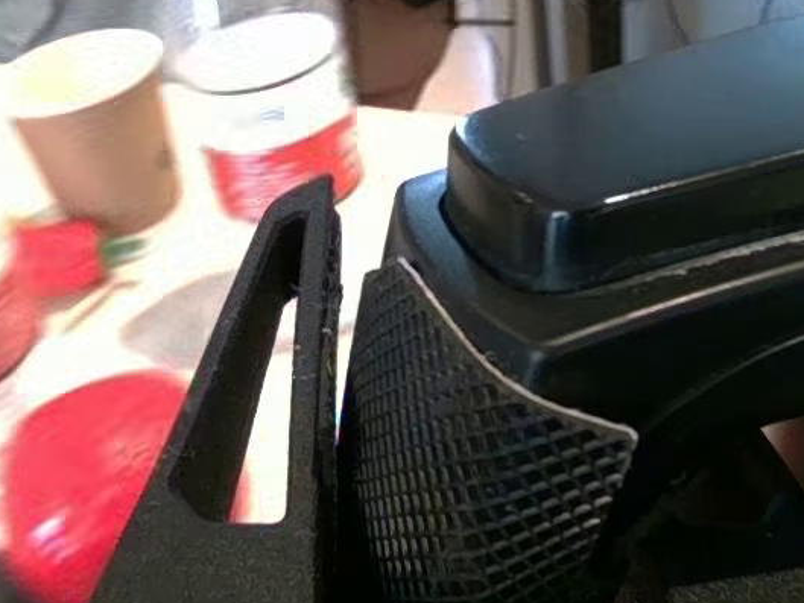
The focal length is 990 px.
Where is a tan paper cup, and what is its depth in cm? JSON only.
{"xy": [90, 120], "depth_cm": 44.0}
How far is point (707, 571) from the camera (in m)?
0.079
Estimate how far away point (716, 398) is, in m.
0.071
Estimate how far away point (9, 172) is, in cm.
59.0
